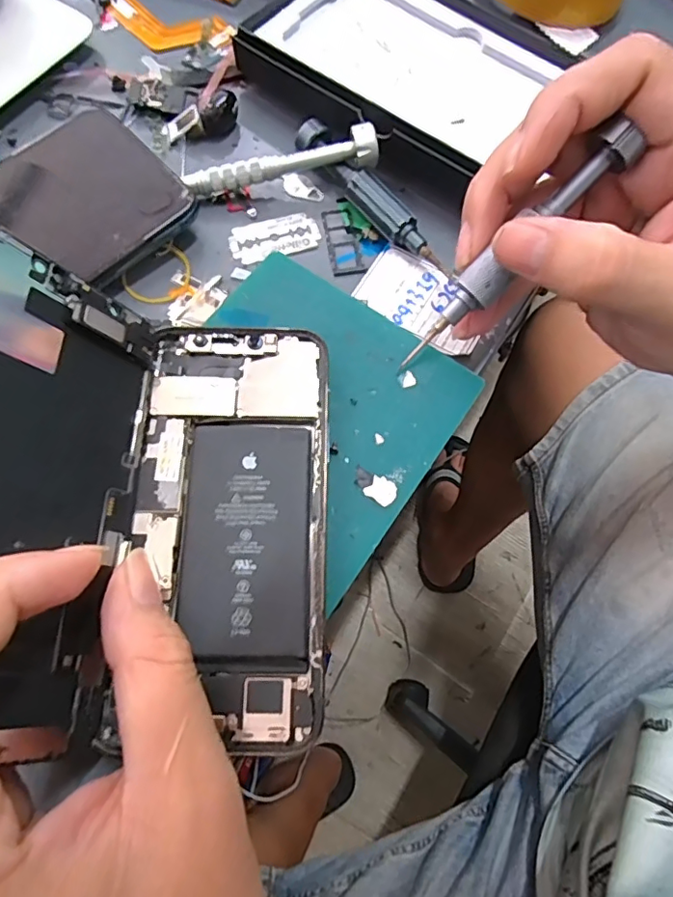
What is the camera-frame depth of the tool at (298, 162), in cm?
24.7
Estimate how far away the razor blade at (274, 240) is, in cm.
25.5
